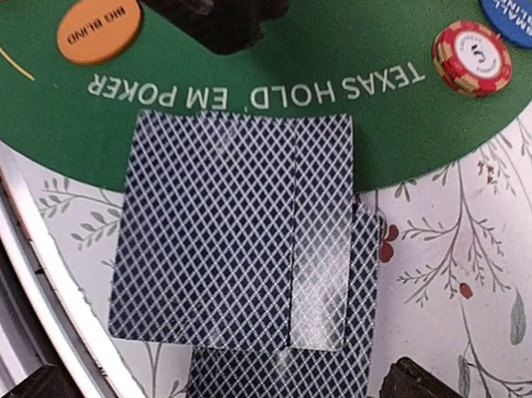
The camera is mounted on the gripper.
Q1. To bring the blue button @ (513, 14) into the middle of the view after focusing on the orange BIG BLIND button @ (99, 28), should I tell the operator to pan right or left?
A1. right

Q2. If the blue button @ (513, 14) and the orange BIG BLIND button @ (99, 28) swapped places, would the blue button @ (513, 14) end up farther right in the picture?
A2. no

